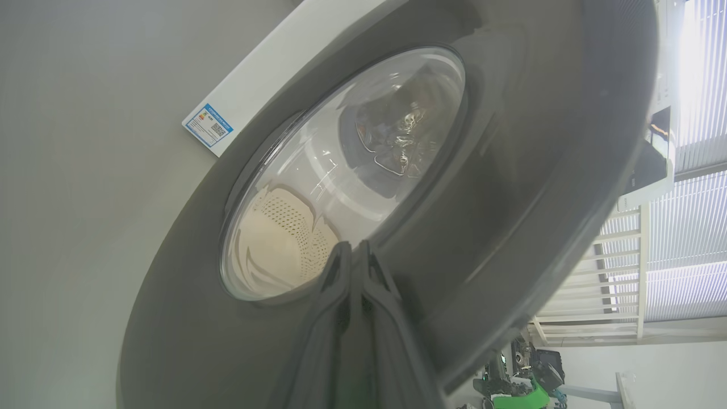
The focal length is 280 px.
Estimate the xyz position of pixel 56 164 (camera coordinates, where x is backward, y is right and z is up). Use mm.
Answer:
(-466, -547, 98)

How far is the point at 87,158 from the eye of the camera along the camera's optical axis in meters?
0.50

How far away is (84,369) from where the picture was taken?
405 mm

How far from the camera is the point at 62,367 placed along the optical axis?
385 mm

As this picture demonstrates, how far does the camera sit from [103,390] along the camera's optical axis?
413 millimetres

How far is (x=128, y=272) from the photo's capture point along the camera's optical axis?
504mm

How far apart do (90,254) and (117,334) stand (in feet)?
0.48

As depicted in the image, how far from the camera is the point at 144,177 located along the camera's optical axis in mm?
548

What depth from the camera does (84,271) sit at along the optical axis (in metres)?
0.45

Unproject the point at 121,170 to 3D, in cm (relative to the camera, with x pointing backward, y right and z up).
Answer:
(-53.4, -47.9, 9.6)

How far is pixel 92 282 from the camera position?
1.494ft

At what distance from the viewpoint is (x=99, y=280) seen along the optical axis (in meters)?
0.46

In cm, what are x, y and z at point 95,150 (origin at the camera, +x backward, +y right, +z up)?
(-51.0, -51.2, 13.3)
